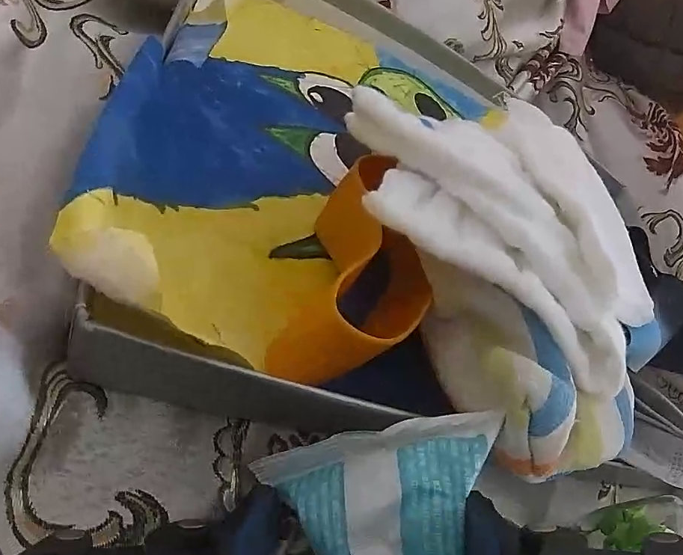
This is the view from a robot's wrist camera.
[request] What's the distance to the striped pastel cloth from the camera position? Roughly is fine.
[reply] About 0.15 m.
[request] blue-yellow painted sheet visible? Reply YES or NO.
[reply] YES
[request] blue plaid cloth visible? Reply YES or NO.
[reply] NO
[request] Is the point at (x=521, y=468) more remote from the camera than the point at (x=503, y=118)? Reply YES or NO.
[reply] NO
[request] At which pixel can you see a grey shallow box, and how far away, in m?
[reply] (x=182, y=369), 0.14 m
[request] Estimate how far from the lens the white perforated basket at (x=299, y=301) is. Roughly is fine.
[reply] This photo doesn't show any white perforated basket.
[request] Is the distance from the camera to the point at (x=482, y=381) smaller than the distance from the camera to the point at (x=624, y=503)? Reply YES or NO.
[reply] YES
